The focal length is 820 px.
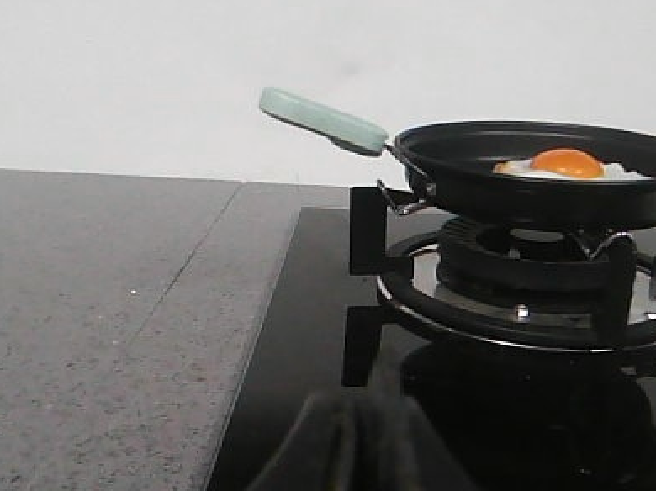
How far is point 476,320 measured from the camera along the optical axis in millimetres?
400

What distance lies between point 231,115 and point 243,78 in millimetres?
34

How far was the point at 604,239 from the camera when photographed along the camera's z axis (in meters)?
0.382

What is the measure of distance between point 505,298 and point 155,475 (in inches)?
8.00

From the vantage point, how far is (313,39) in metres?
0.700

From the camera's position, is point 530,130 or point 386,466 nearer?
point 386,466

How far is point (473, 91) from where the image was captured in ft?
2.321

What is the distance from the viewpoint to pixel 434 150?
490 mm

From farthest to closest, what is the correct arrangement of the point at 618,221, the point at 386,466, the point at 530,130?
the point at 530,130 > the point at 618,221 > the point at 386,466

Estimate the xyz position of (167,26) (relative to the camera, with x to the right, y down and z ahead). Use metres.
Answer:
(-0.133, -0.182, 0.702)

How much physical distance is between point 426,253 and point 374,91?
267 millimetres

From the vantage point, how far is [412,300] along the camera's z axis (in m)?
0.426

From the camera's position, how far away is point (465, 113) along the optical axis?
71.3 centimetres

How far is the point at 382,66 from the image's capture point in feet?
2.309

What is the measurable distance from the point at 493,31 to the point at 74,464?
0.522 meters

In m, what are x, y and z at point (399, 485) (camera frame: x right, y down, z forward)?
(0.008, 0.027, 0.093)

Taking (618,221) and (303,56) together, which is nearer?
(618,221)

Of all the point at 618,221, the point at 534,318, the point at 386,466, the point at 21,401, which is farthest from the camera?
the point at 534,318

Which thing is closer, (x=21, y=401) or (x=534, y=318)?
(x=21, y=401)

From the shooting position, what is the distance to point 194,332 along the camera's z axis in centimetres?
41.5

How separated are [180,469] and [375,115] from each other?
0.472 meters

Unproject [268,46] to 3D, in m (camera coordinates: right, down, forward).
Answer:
(-0.050, -0.168, 0.703)

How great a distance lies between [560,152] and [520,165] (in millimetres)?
24
